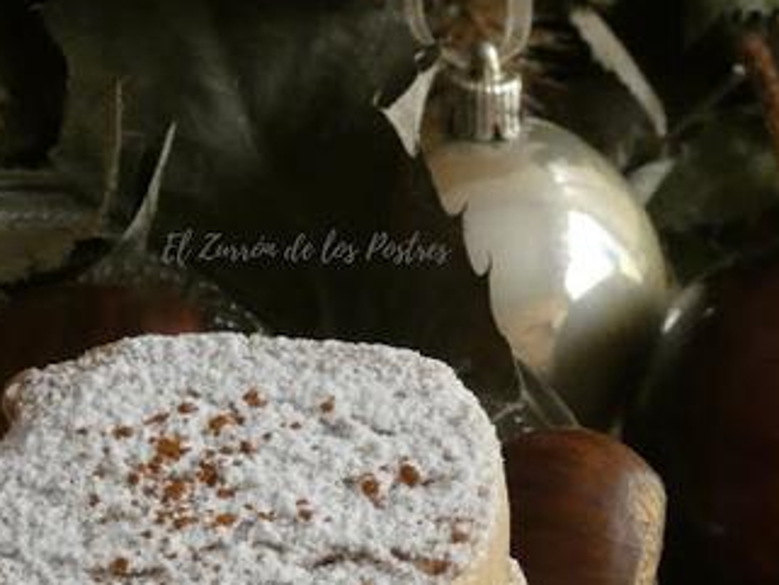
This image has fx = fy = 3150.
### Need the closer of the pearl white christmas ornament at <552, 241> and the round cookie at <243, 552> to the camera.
the round cookie

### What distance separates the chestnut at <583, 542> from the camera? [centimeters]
35.3 cm

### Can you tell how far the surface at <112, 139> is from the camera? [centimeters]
38.9 cm

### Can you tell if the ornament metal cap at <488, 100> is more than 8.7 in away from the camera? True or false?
true

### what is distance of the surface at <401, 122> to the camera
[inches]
15.6 in

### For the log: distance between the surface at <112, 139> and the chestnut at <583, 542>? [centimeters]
8.4 cm

